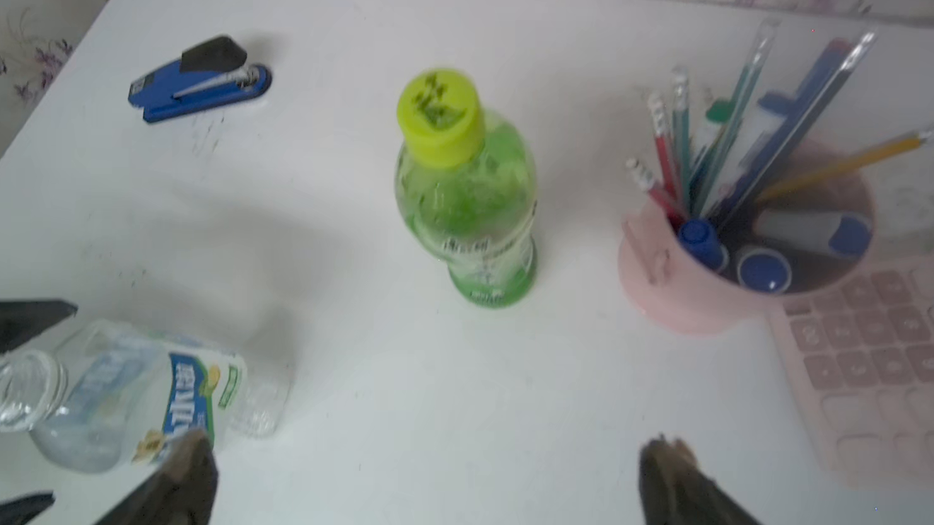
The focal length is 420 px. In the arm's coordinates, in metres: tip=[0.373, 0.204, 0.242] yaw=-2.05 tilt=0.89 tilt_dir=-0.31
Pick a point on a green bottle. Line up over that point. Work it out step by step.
Green bottle: pixel (467, 172)
Spot straight below the gripper: (490, 434)
Gap right in the picture: about 0.007 m (measured parallel to the ground, though from here the point appears left of the landing spot)
Gap up in the picture: about 0.105 m
Picture right, in the arm's axes = (cos(yaw), sin(yaw)) = (cos(-2.05), sin(-2.05)) = (-0.461, -0.887)
Picture up, in the arm's axes = (-sin(yaw), cos(yaw)) = (0.887, -0.461)
Move = gap right * picture right + gap up * picture up = 0.007 * (-0.461, -0.887) + 0.105 * (0.887, -0.461) = (0.090, -0.055) m
Goal = tip + move = (0.373, 0.204) + (0.090, -0.055) = (0.463, 0.149) m
Length of the move = sqrt(0.090^2 + (-0.055)^2) = 0.105 m
Already lined up (within 0.02 m)? 0.105 >= 0.02, so no
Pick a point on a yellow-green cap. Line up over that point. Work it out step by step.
Yellow-green cap: pixel (441, 120)
Spot straight below the gripper: (490, 434)
Gap right in the picture: about 0.000 m
Gap up in the picture: about 0.116 m
Picture right, in the arm's axes = (cos(yaw), sin(yaw)) = (cos(-2.05), sin(-2.05)) = (-0.461, -0.887)
Picture up, in the arm's axes = (-sin(yaw), cos(yaw)) = (0.887, -0.461)
Move = gap right * picture right + gap up * picture up = 0.000 * (-0.461, -0.887) + 0.116 * (0.887, -0.461) = (0.103, -0.053) m
Goal = tip + move = (0.373, 0.204) + (0.103, -0.053) = (0.476, 0.151) m
Length of the move = sqrt(0.103^2 + (-0.053)^2) = 0.116 m
Already lined up (within 0.02 m)? 0.116 >= 0.02, so no
